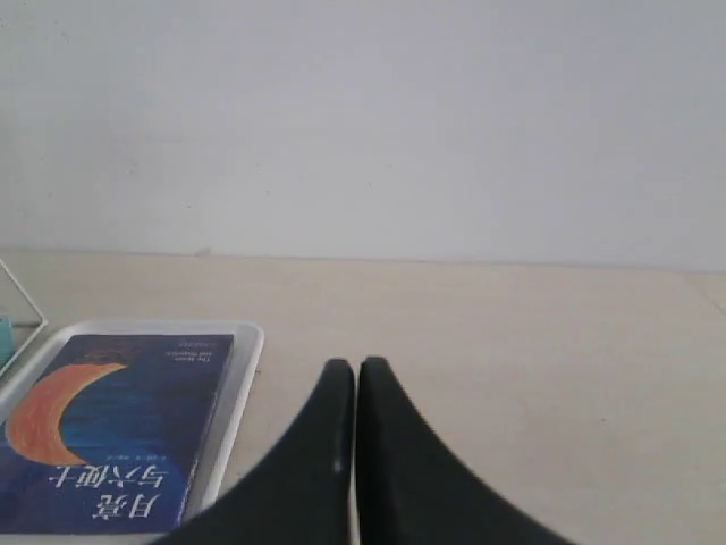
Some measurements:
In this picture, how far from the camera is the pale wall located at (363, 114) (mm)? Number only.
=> 628
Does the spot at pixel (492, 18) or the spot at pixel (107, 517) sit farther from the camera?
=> spot at pixel (492, 18)
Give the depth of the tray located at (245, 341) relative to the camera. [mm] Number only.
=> 523
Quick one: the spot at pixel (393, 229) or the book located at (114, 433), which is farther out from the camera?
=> spot at pixel (393, 229)
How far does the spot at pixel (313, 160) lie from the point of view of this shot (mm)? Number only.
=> 655
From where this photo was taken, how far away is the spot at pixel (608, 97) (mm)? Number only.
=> 604
